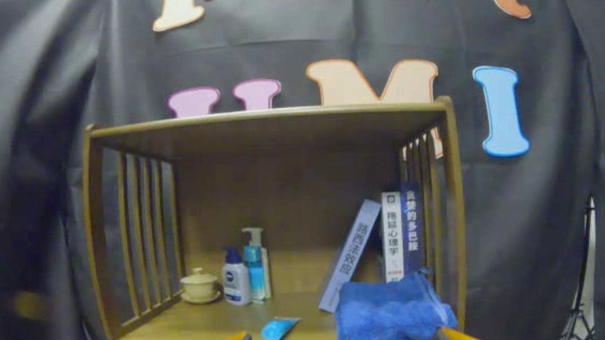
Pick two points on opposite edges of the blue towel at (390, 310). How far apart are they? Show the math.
Actual span ~ 16.1 cm
Edges: (335, 317), (446, 304)
Apparent span = sqrt((446 - 335)**2 + (317 - 304)**2) = 112 px
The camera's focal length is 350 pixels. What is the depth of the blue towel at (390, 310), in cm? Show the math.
Depth = focal length * actual span / apparent span = 350 * 16.1 / 112 = 50.3 cm
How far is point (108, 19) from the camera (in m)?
0.771
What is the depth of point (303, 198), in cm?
79.9
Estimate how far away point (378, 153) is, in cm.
81.1
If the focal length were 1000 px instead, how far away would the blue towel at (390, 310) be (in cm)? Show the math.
Depth = focal length * actual span / apparent span = 1000 * 16.1 / 112 = 143.8 cm
